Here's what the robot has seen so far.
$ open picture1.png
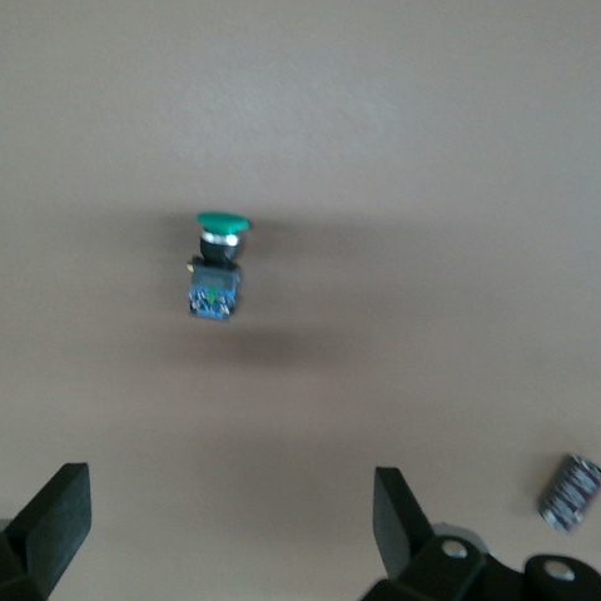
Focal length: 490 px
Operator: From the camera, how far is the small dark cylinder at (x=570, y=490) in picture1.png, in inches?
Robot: 16.4 in.
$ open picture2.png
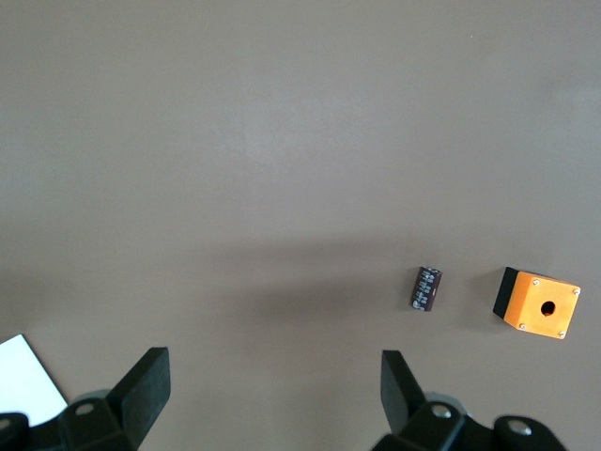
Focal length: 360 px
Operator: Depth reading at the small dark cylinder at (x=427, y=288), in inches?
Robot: 20.9 in.
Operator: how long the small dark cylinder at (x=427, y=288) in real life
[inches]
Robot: 2.5 in.
